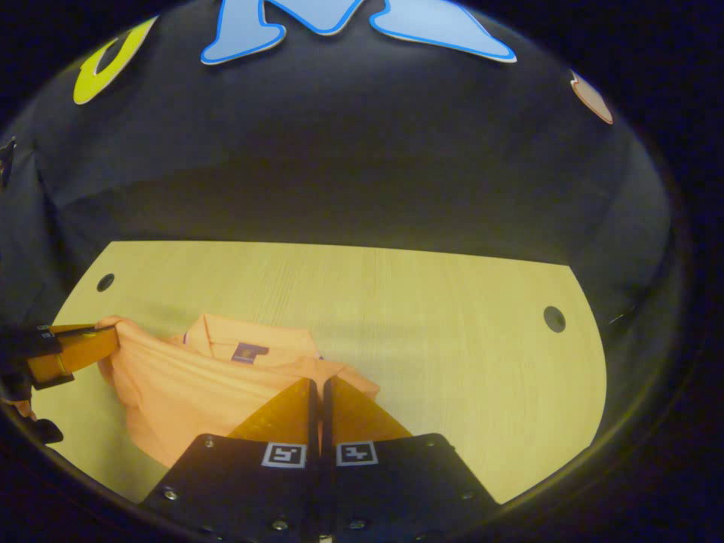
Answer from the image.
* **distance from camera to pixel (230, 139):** 0.24 m
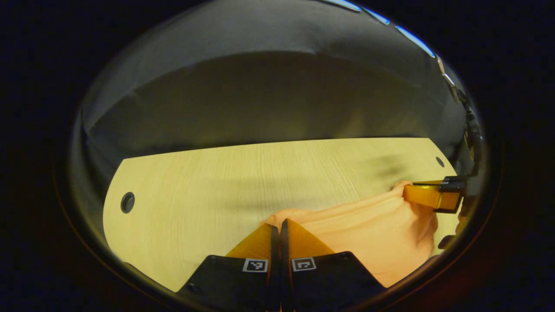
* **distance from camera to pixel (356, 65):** 0.17 m
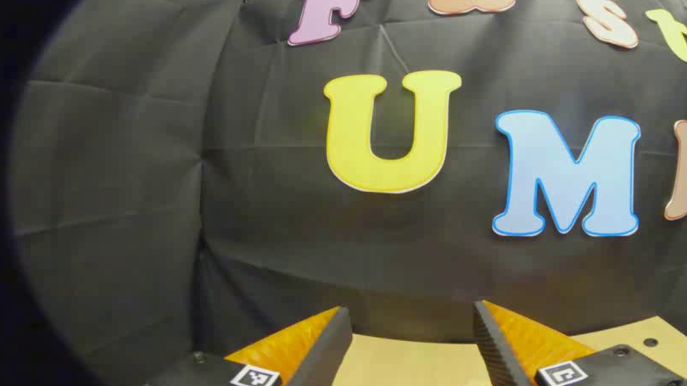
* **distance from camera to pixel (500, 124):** 0.57 m
